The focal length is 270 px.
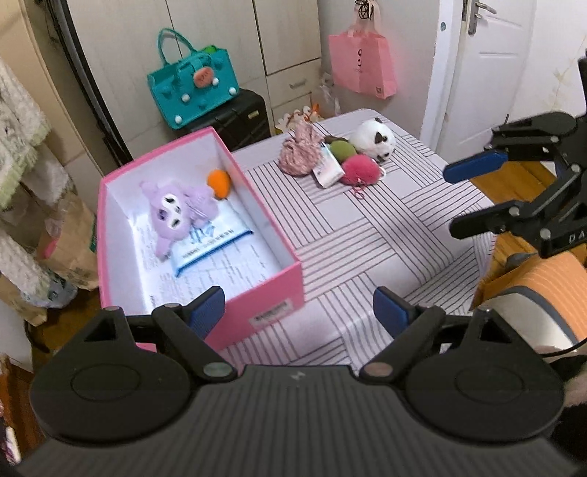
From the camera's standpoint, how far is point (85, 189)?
3.210ft

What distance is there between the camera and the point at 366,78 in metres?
0.983

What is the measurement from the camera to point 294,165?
0.445 metres

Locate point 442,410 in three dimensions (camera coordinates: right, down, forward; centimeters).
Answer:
(2.9, 3.6, 3.9)

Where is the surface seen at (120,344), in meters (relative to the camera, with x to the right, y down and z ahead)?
(-0.050, 0.034, 0.061)

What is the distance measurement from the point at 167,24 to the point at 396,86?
921 mm

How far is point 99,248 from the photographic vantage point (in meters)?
0.269

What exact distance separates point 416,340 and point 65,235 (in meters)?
1.085

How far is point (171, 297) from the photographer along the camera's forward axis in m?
0.338

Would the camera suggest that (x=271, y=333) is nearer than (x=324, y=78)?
Yes

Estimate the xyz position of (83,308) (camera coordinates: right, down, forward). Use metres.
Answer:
(-1.054, 0.404, 1.014)

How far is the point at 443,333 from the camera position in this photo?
0.085 m

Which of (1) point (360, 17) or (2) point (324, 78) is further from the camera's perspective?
(2) point (324, 78)

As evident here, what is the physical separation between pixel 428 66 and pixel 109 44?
1.124 m

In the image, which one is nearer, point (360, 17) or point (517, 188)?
point (360, 17)

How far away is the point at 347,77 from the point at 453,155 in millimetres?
661

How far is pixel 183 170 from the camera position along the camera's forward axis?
0.420 m

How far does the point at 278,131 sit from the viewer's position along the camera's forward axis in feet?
4.454

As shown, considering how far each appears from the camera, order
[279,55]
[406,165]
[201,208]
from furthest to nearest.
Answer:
1. [279,55]
2. [406,165]
3. [201,208]

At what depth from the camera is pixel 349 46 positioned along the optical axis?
947mm

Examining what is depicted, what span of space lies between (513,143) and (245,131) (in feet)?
3.151

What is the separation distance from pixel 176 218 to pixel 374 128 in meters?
0.341

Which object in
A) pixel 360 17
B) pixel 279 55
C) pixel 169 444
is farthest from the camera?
pixel 279 55
